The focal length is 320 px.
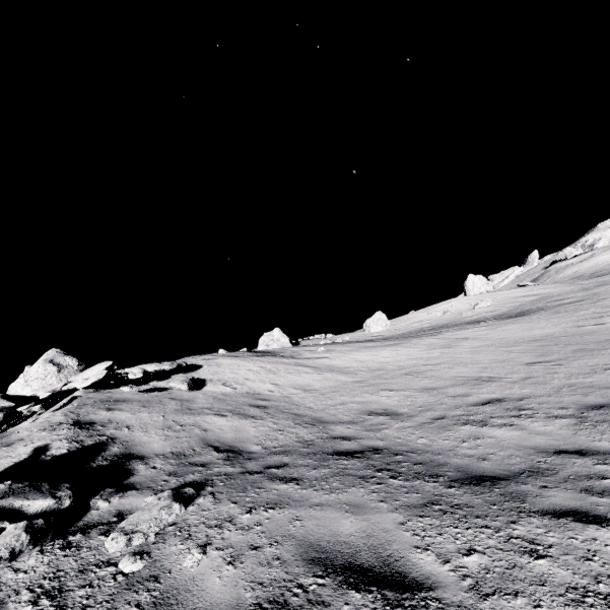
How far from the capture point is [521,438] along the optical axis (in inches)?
227

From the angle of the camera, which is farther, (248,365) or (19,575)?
(248,365)

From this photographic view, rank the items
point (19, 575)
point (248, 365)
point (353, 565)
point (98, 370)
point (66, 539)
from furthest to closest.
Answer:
point (248, 365) → point (98, 370) → point (66, 539) → point (19, 575) → point (353, 565)

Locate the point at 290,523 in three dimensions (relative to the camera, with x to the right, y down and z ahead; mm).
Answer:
(-164, 2554, 3715)

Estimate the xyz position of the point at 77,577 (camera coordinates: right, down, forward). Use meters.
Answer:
(-2.27, 2.74, 3.21)

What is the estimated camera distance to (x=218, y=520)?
153 inches

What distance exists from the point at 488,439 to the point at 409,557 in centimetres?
377

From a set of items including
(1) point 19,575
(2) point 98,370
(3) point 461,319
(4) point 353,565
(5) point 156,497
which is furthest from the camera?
(3) point 461,319

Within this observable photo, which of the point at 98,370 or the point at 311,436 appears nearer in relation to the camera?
the point at 311,436

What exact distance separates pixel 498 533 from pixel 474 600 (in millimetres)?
928

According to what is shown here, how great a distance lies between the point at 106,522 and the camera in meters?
4.07

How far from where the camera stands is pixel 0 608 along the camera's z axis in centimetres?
292

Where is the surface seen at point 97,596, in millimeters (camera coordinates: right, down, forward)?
(-1911, 2703, 2953)

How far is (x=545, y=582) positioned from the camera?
2660 mm

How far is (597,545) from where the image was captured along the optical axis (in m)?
2.98

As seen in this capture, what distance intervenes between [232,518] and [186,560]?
725 mm

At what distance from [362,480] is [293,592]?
2.15 meters

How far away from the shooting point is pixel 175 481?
511 cm

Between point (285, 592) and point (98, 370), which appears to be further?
point (98, 370)

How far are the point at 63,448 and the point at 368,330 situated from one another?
3685 centimetres

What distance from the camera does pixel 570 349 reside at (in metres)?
12.1

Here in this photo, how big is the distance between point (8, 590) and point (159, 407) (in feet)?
19.8

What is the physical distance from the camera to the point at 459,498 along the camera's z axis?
4.00 meters
